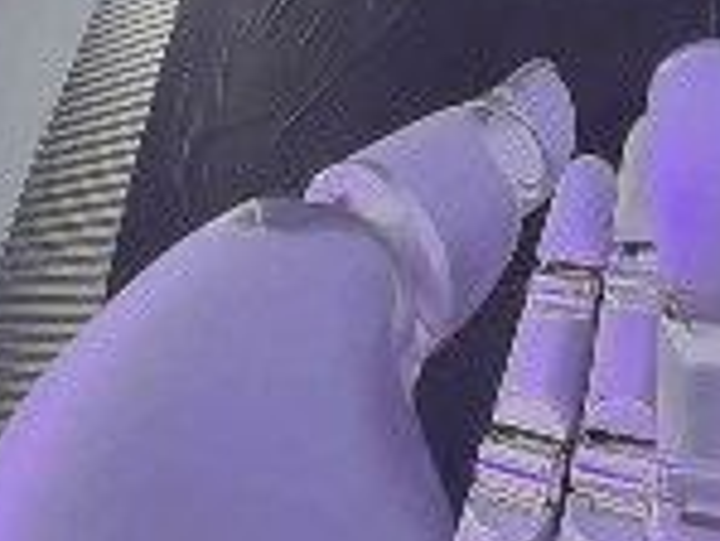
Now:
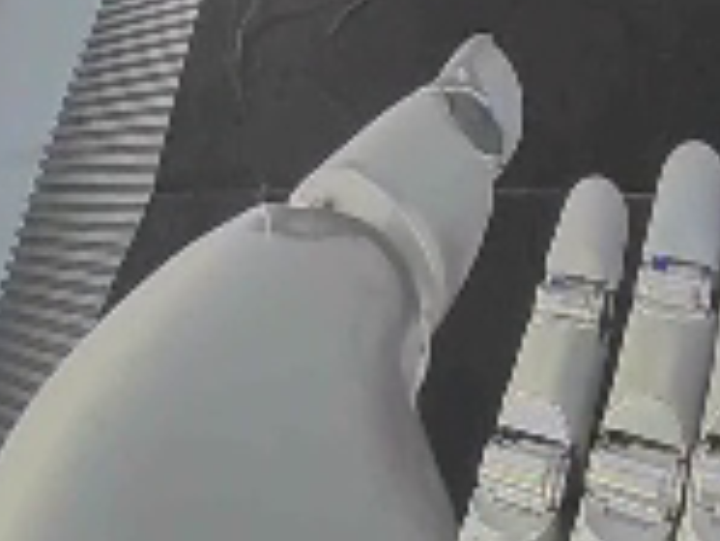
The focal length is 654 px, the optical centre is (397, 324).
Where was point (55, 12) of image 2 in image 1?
[5, 125]
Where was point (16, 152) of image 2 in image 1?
out of view
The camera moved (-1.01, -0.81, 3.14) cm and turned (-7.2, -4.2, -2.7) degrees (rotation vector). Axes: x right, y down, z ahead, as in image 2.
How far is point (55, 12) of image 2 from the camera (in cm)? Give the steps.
Same point in image 1: (5, 125)
Lens distortion: too large to triangulate
Depth by eye ≈ 166.9 cm
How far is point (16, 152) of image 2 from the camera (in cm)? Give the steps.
Same point in image 1: out of view, so can't triangulate
Depth by eye ≈ 161.5 cm
